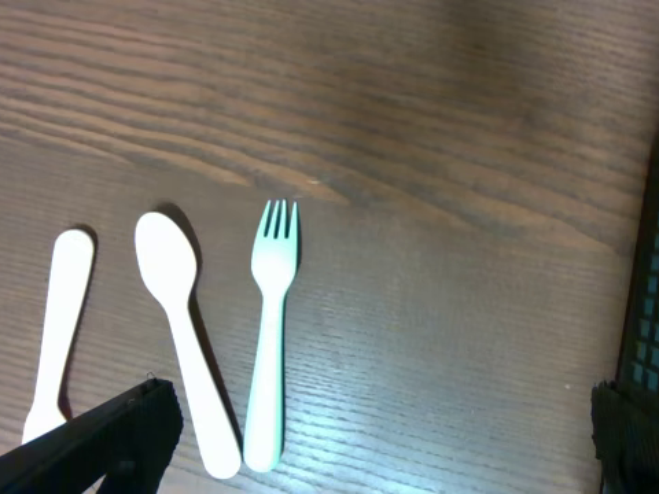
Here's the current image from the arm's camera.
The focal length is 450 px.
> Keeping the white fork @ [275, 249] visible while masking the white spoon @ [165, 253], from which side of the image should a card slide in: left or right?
left
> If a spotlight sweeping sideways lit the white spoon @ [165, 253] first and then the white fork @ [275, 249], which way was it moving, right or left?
right
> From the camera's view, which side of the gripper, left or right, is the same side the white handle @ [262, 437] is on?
left
